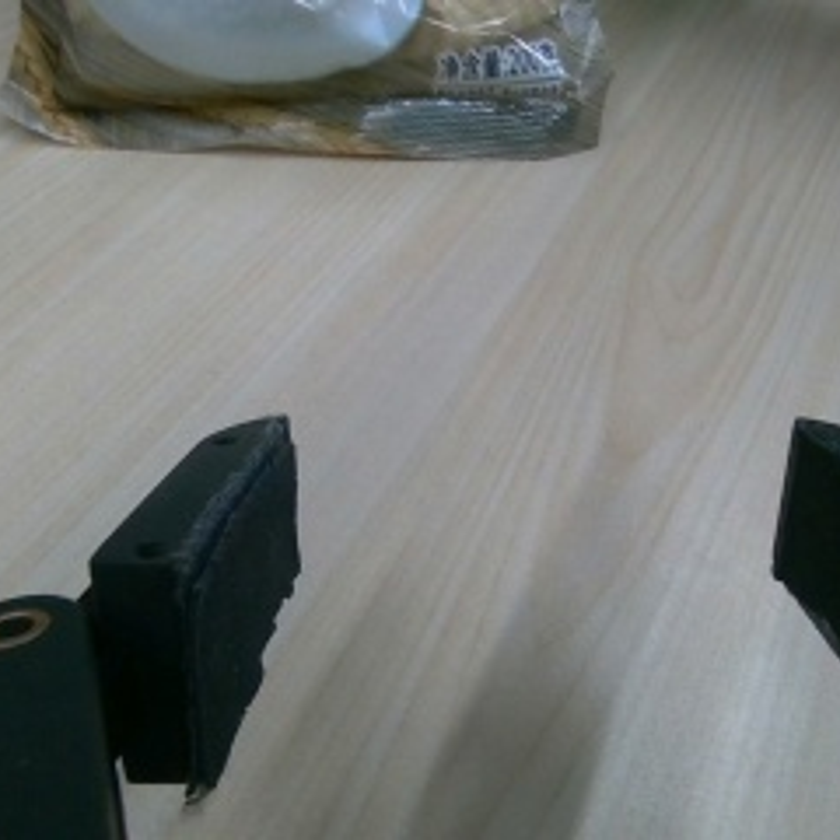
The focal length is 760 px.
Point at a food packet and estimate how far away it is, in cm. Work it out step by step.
Position in the image: (320, 78)
Opposite edges: (8, 78), (607, 78)
Size in pixels = 607 - 8 = 599 px
Physical size ≈ 14.8 cm
Distance = focal length · physical size / size in pixels = 760 · 14.8 / 599 = 18.8 cm
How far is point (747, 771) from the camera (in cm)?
12.7
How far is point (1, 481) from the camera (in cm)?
13.2
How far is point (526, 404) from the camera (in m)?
0.160
